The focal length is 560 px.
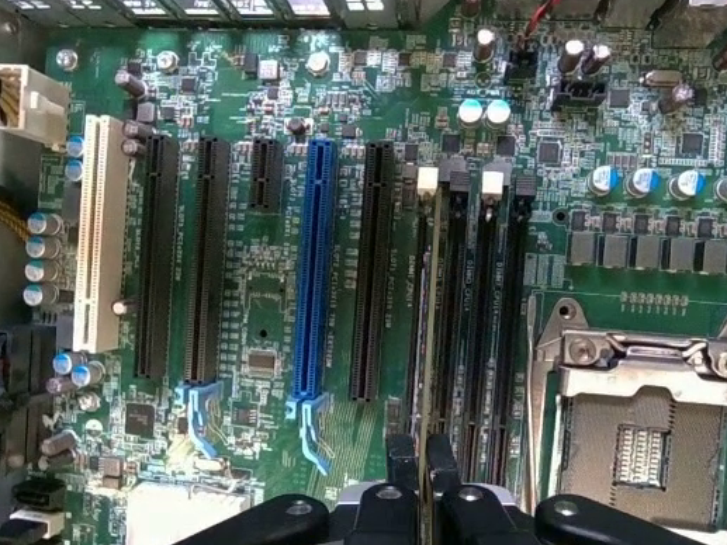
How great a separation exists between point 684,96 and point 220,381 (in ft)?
0.60

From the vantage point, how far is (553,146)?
18.9cm

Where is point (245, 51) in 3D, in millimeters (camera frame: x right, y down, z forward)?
(-43, -81, 207)

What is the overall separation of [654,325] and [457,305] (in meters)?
0.07

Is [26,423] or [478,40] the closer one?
[478,40]

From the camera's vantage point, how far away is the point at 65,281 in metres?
0.22

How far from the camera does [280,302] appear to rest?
0.20 meters

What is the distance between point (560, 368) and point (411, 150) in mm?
90

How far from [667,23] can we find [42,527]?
0.28 meters

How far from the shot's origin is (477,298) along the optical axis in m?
0.19

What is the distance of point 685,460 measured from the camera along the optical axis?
0.18m

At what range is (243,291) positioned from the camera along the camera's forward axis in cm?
20.6

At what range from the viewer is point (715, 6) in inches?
6.12

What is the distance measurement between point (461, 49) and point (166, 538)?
20.6 centimetres

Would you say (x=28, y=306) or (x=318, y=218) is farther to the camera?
(x=28, y=306)

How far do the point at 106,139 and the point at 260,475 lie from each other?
134 mm

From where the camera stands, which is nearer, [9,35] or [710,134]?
[710,134]

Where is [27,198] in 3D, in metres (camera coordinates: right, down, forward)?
(-0.131, -0.029, 0.218)

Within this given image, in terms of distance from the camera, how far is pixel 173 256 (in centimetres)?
20.9

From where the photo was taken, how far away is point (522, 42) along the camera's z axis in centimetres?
17.1

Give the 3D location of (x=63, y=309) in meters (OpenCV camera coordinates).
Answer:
(-0.117, 0.015, 0.217)
